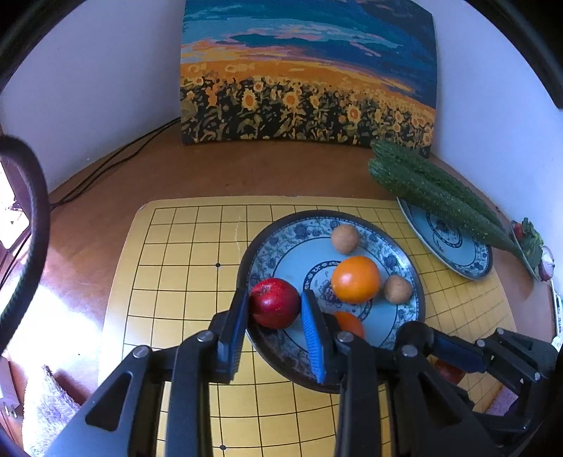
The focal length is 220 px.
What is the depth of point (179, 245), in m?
0.172
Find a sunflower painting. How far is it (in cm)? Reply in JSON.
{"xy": [306, 88], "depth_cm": 26.6}
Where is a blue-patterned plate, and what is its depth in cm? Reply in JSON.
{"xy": [267, 243], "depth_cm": 16.7}
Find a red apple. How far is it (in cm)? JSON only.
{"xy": [274, 302], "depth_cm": 11.5}
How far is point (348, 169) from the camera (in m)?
0.276
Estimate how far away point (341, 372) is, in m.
0.064
